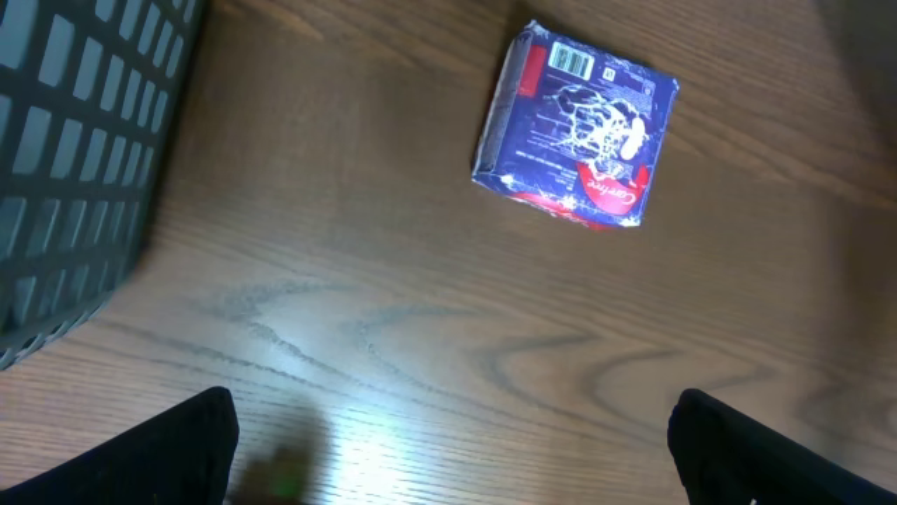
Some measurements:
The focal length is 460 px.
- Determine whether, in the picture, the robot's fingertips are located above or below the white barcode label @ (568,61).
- Below.
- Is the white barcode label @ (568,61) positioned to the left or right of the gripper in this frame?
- Right.
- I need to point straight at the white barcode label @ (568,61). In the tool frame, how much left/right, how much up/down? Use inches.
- Right 3.3 in, up 2.1 in.
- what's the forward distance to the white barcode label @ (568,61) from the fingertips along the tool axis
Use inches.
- Approximately 11.2 in.
